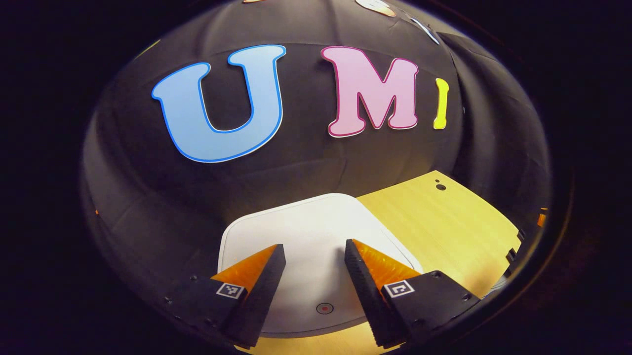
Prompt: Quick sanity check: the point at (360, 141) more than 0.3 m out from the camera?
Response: yes

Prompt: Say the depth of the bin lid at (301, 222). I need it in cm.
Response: 20.5

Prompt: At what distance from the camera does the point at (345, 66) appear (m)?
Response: 0.296

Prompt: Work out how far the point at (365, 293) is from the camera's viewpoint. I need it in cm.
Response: 7.1

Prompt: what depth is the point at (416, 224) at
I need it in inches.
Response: 18.9

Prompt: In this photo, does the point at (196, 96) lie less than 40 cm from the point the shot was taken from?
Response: yes

